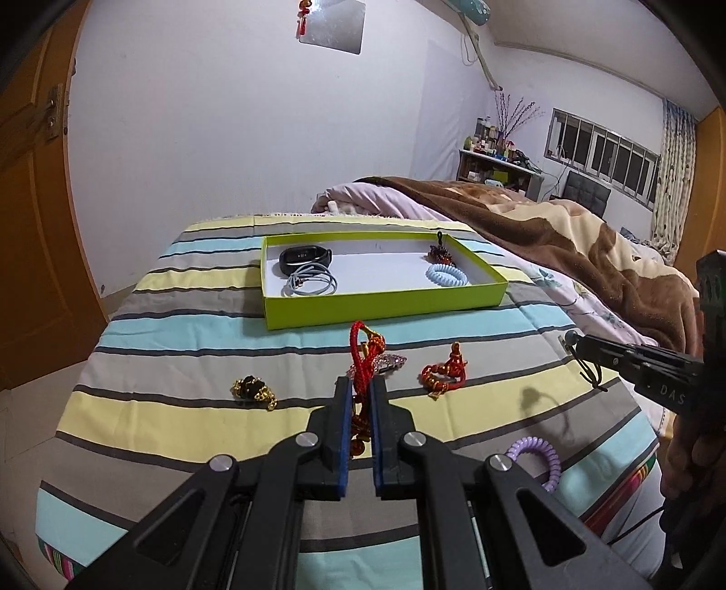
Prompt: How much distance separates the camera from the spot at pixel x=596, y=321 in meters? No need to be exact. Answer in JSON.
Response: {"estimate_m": 0.44}

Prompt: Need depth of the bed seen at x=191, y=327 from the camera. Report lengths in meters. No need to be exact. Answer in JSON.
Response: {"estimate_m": 0.23}

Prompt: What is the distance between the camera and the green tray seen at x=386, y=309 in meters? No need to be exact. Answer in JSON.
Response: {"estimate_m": 0.27}

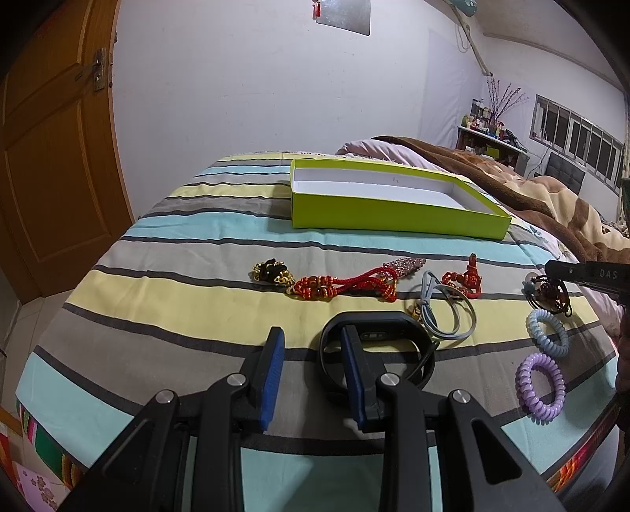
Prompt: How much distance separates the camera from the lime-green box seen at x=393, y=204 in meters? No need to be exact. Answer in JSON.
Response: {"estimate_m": 0.21}

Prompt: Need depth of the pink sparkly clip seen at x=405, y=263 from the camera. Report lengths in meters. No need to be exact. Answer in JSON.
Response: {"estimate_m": 0.19}

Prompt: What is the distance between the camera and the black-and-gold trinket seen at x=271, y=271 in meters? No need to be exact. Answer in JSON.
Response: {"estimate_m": 0.16}

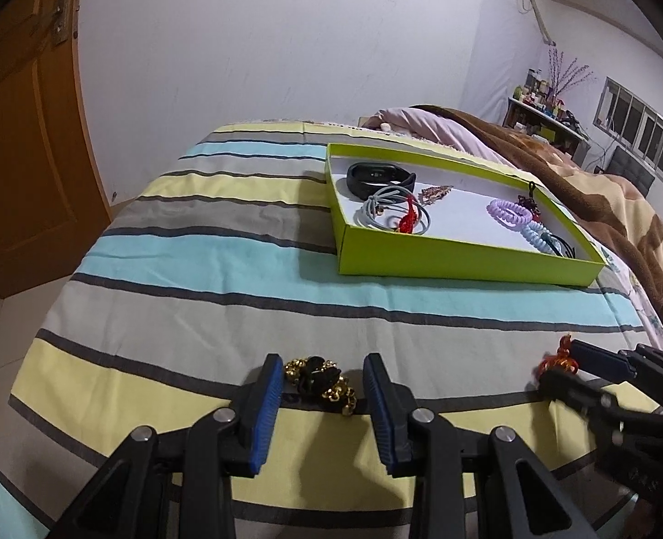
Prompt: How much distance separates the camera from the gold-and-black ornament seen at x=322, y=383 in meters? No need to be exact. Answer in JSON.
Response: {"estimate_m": 0.11}

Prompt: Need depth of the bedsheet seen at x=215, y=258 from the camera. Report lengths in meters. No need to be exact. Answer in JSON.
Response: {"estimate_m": 0.17}

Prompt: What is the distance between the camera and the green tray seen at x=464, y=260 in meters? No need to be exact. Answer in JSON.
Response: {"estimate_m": 0.16}

